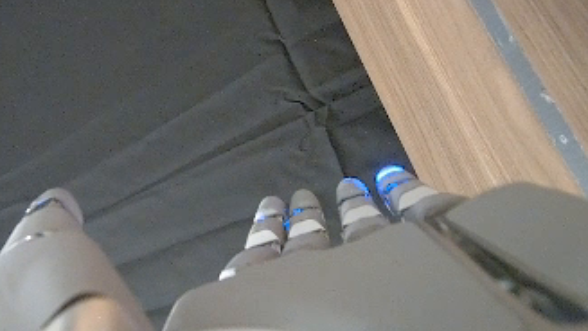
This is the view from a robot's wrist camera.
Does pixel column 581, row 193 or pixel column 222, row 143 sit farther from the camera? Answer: pixel column 222, row 143
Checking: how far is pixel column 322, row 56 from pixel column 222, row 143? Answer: around 0.199 m
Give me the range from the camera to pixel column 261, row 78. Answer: around 0.649 m
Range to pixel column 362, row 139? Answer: around 0.617 m
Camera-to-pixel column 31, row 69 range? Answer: around 0.738 m
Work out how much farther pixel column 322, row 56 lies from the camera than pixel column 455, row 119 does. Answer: around 0.273 m
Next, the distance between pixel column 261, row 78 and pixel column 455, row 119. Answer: around 0.351 m
